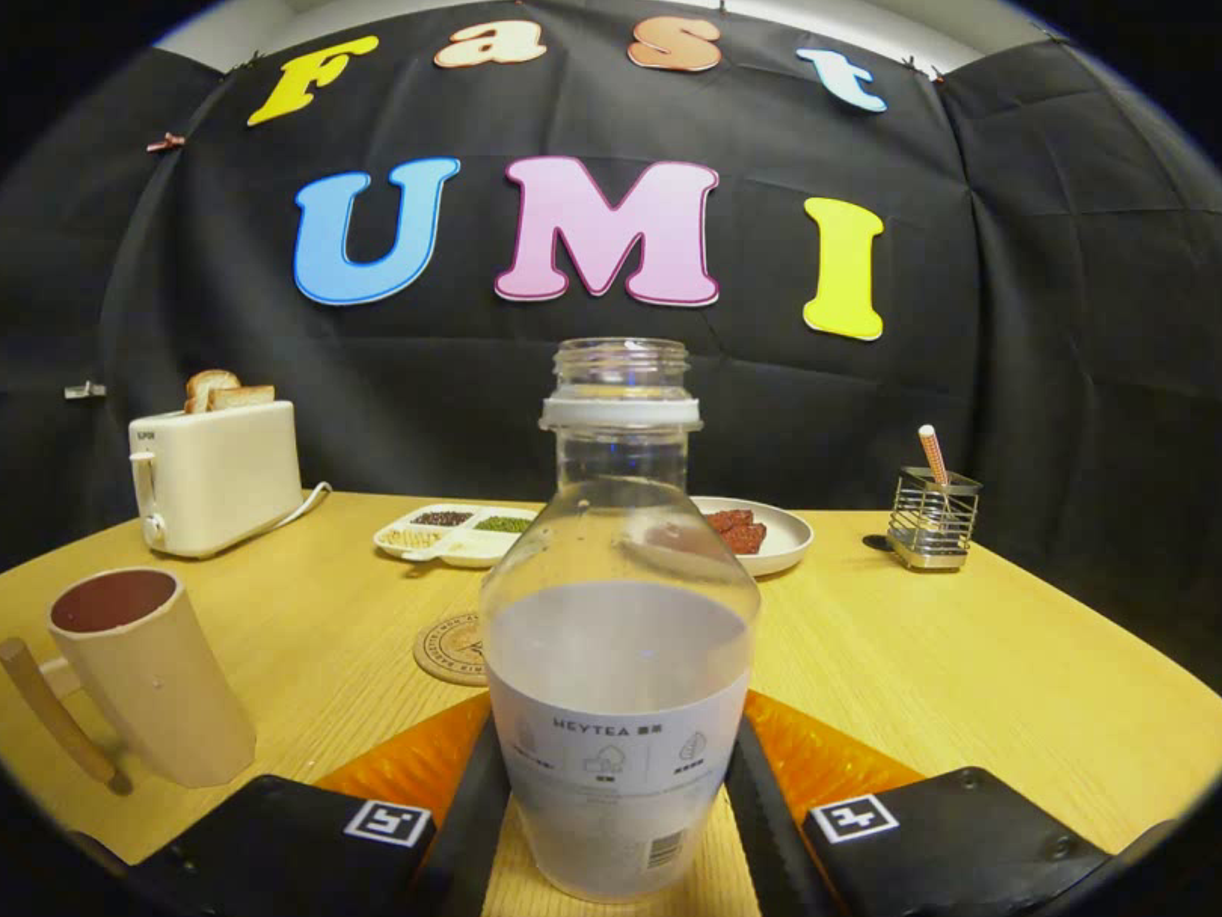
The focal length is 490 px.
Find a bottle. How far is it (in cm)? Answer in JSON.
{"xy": [619, 635], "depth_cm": 8.9}
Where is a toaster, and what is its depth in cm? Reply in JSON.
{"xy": [216, 475], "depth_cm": 37.1}
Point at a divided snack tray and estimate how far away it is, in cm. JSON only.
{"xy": [453, 534], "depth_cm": 41.7}
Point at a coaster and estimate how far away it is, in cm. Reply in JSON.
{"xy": [450, 647], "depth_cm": 25.3}
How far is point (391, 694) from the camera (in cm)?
21.3
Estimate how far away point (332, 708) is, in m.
0.197
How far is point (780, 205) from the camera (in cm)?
64.6
